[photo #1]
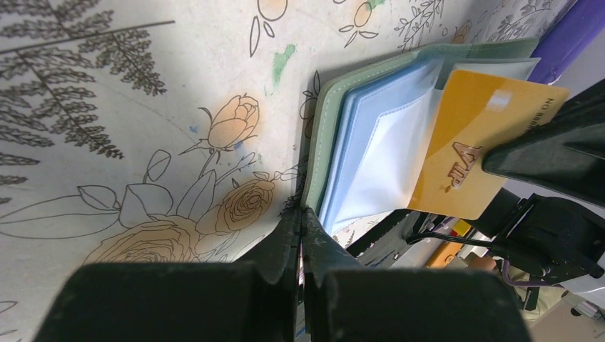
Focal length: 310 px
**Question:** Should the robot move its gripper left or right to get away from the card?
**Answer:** left

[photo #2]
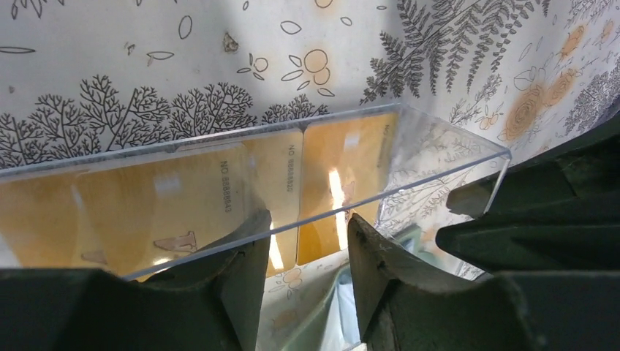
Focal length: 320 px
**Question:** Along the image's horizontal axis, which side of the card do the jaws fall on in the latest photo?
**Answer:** right

